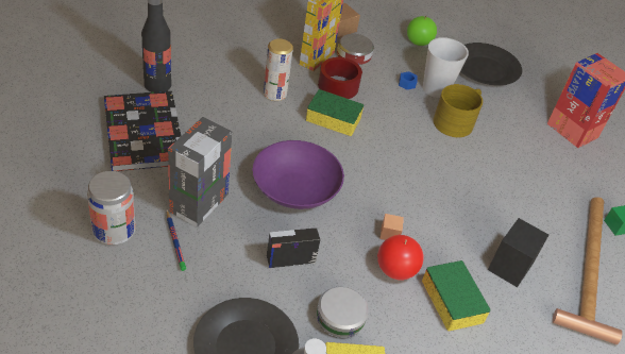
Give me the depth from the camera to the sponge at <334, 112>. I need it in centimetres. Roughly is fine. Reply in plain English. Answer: Roughly 159 cm from the viewpoint.
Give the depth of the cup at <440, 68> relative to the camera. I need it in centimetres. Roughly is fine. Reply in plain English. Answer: The cup at <440, 68> sits about 166 cm away.
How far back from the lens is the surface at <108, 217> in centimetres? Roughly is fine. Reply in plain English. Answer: The depth is 126 cm.
